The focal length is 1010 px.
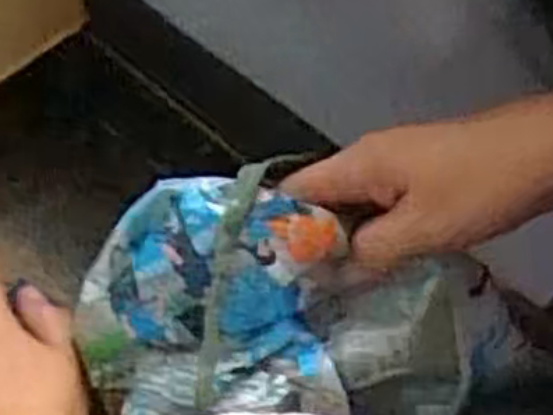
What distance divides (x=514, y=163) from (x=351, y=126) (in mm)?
775

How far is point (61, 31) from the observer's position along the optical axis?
0.472 metres

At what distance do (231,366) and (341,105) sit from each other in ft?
2.484

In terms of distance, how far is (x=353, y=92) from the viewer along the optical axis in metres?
1.146

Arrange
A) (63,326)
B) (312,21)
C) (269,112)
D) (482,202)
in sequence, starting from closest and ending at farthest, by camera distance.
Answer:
(482,202), (63,326), (269,112), (312,21)

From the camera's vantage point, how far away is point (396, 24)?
1.094 metres

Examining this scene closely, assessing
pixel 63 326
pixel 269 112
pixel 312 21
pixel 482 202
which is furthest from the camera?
pixel 312 21

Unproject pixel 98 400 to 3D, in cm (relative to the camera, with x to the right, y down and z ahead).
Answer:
(-7.8, 8.5, 43.7)

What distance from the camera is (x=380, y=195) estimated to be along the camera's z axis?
0.419 metres

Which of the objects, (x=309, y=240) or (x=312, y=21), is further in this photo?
(x=312, y=21)

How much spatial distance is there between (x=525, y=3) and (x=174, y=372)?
2.574 ft

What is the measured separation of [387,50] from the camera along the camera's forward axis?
1.115 m

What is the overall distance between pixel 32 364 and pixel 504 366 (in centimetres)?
20.4

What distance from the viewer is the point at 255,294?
0.413 meters

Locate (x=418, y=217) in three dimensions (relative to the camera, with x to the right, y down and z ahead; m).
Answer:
(0.055, 0.004, 0.406)

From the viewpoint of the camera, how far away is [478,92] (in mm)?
1163

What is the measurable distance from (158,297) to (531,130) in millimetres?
159

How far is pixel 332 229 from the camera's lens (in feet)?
1.362

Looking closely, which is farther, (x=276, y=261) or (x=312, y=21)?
(x=312, y=21)

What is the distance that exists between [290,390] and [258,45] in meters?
0.717

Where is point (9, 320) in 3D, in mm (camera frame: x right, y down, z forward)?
(-116, 49, 429)

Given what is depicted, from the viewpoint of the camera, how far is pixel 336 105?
45.19 inches

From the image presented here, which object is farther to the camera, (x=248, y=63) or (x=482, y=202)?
(x=248, y=63)
